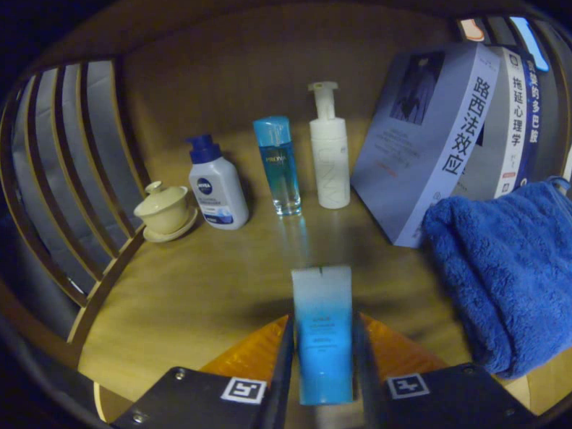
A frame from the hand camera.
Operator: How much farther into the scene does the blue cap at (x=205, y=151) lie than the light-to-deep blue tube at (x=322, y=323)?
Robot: By about 139mm.
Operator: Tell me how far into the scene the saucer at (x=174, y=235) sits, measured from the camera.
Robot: Estimated at 301mm.
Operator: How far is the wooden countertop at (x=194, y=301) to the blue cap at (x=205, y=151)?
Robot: I'd say 184mm.
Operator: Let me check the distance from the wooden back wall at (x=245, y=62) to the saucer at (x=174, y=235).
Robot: 287mm
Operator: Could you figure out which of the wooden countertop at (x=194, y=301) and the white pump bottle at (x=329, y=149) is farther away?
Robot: That's the white pump bottle.
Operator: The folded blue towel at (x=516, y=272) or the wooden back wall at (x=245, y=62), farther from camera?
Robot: The wooden back wall is farther.
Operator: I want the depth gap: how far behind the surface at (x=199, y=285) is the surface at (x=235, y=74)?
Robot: My estimate is 44mm.
